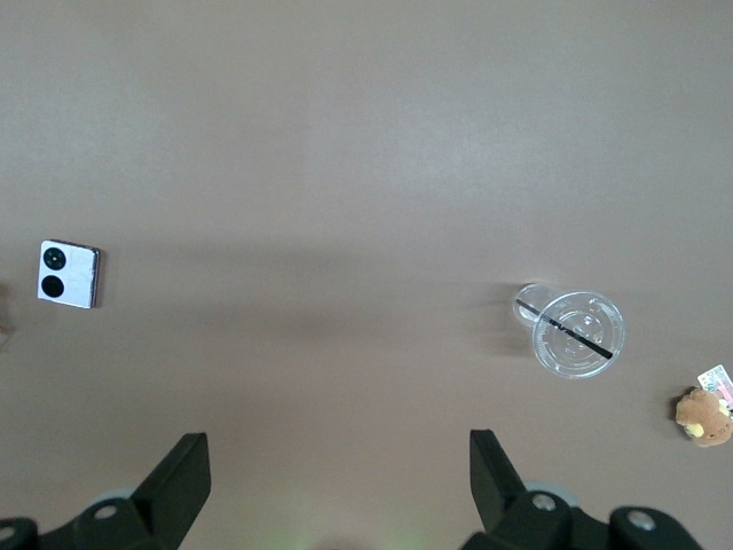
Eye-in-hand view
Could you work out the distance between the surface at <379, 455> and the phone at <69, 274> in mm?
Approximately 512 mm.

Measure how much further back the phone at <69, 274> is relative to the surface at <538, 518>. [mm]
511 mm behind.

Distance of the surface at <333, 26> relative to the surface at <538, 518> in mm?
Somewhere around 592 mm.

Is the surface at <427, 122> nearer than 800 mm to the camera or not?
Yes

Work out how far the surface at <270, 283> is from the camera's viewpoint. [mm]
Roughly 618 mm from the viewpoint.

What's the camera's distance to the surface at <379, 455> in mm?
The surface at <379, 455> sits about 661 mm away.

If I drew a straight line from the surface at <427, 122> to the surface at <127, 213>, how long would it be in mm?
Roughly 425 mm in a straight line.

